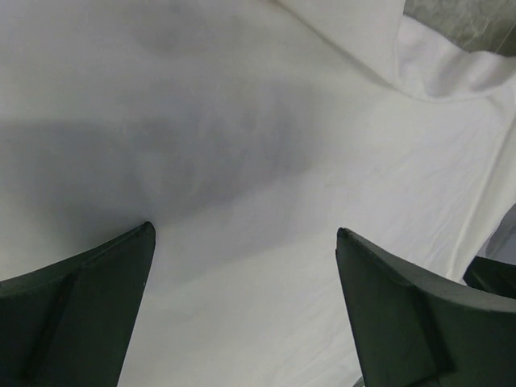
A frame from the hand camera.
The separation between the fingertips and the white cloth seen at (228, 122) measures 5 cm.
